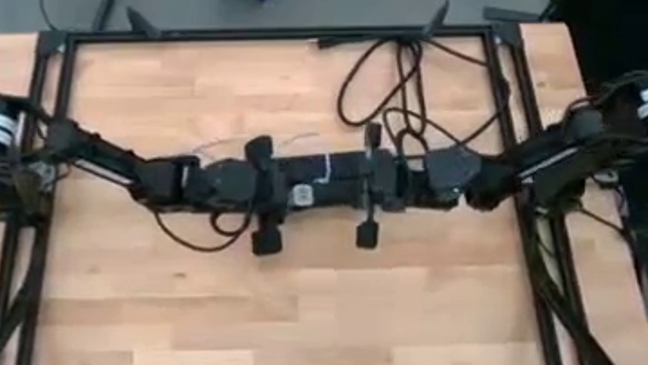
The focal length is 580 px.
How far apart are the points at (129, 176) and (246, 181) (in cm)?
16.1
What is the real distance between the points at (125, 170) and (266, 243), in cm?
24.8
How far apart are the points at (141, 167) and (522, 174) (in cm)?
52.5
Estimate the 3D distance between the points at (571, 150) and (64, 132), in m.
0.636
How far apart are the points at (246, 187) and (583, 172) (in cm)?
49.3
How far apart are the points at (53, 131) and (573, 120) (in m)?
0.647
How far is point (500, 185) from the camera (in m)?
0.805
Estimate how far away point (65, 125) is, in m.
0.711
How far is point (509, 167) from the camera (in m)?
0.796
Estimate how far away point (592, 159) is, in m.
0.814
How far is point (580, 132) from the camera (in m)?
0.711
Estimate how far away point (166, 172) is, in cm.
83.1
